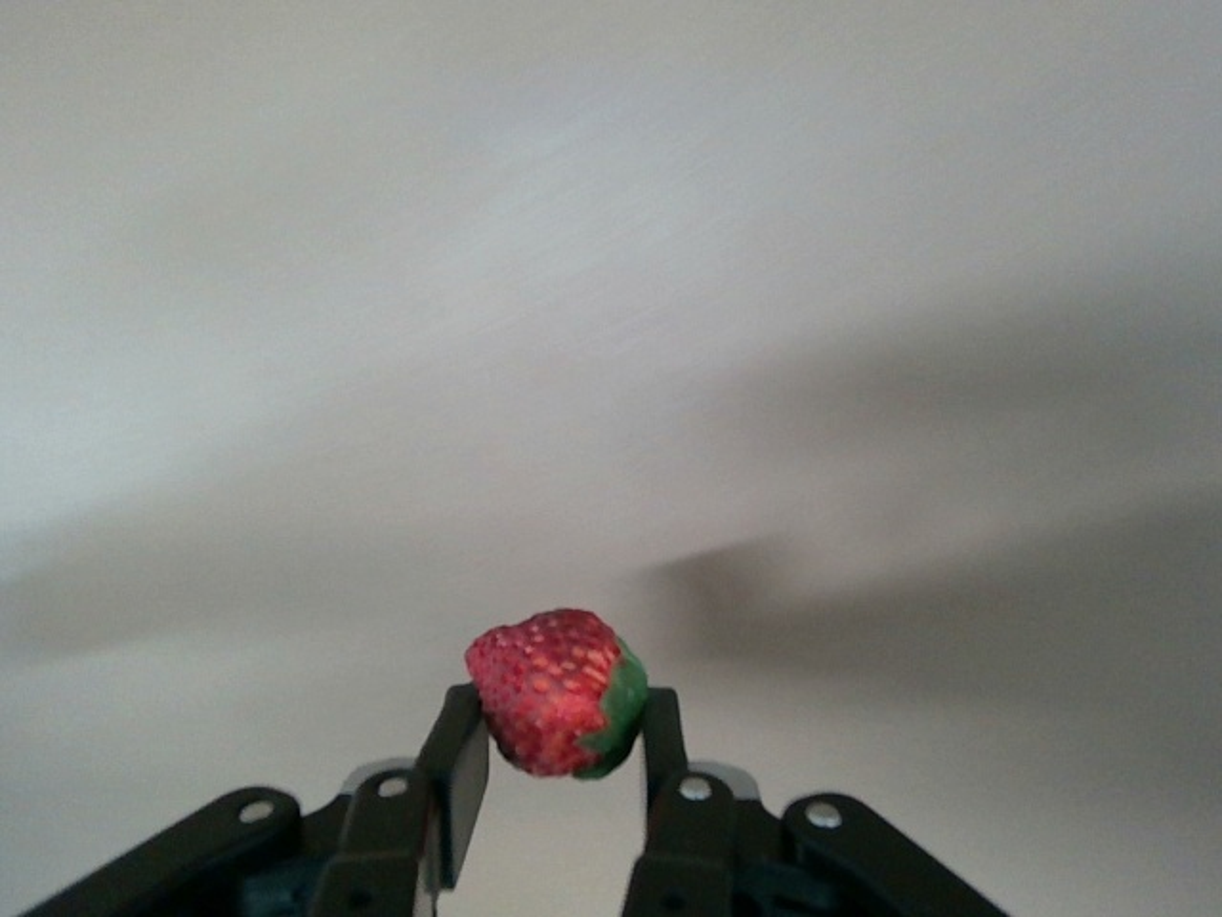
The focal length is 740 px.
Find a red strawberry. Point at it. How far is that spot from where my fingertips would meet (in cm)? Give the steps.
Where the fingertips would meet: pixel (567, 730), depth: about 16.4 cm
Red strawberry: pixel (562, 688), depth: about 13.7 cm
Ahead = object depth - fingertip depth = 13.7 - 16.4 = -2.7 cm
Right of the fingertips: about 0.1 cm
Down from the fingertips: about -1.8 cm
Total distance = sqrt(ahead^2 + right^2 + down^2) = sqrt((-2.7)^2 + 0.1^2 + (-1.8)^2) = 3.2 cm
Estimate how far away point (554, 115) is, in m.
0.194
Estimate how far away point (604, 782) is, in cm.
23.4
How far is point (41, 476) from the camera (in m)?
0.271
